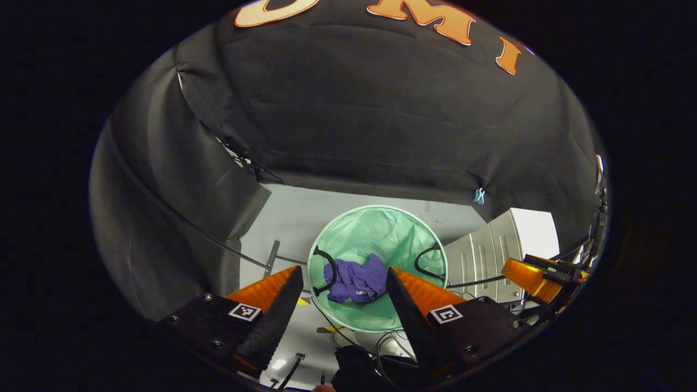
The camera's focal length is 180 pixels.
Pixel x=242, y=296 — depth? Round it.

Estimated at 8 cm.

